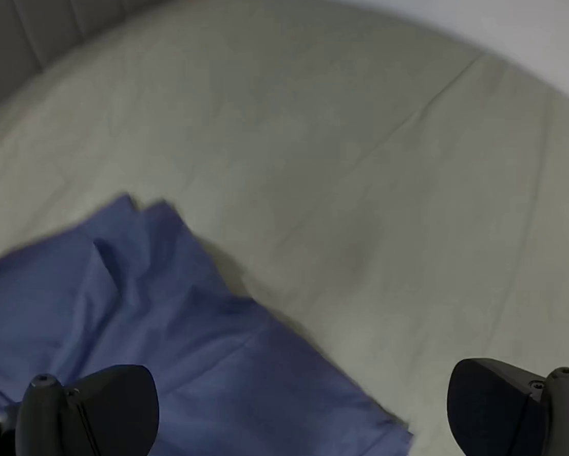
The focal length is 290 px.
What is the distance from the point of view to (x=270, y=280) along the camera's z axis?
0.243 meters

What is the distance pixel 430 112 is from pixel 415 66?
140mm

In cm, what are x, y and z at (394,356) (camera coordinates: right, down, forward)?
(8.8, 10.5, 21.1)

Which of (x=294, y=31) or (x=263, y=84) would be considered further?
(x=294, y=31)

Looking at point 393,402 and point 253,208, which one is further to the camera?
point 253,208

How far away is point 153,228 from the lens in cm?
26.1

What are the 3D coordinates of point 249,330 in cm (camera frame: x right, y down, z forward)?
(-2.8, 7.9, 21.8)

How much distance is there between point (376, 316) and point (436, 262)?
83mm

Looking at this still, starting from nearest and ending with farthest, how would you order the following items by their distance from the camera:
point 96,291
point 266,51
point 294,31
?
point 96,291, point 266,51, point 294,31

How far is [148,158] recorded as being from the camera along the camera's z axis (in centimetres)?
31.0

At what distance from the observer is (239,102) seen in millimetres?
358

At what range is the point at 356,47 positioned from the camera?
45.3 centimetres

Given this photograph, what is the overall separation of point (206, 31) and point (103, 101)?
25.3 cm

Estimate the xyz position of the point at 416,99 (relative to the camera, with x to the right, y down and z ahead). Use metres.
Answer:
(0.194, -0.192, 0.377)

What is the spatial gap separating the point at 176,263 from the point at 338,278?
141 mm

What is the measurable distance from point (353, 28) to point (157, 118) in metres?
0.432

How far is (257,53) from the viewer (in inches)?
16.81

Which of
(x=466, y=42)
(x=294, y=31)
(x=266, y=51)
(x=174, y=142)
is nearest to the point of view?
(x=174, y=142)

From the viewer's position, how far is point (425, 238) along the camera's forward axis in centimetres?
26.3

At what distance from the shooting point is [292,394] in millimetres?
194

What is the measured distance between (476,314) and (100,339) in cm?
33.8

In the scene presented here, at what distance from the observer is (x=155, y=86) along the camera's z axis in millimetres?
382

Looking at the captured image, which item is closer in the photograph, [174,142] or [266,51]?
[174,142]
